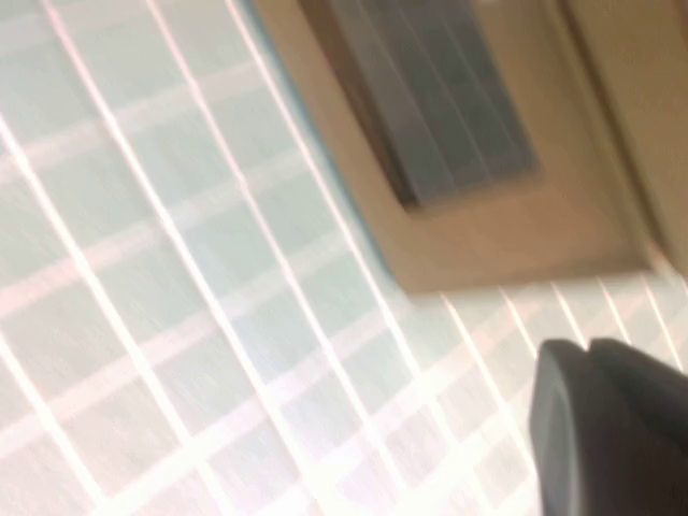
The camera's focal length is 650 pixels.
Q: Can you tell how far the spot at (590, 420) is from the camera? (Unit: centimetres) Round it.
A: The camera is 7 centimetres from the spot at (590, 420).
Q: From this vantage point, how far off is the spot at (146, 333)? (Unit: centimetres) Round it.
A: 29 centimetres, roughly.
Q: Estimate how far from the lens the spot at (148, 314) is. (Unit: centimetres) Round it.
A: About 29 centimetres from the camera.
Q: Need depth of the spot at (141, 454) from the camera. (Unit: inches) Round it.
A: Estimated at 11 inches.
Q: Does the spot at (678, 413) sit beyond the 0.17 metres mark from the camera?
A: No.
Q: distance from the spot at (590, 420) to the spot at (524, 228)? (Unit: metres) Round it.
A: Roughly 0.19 metres in a straight line.
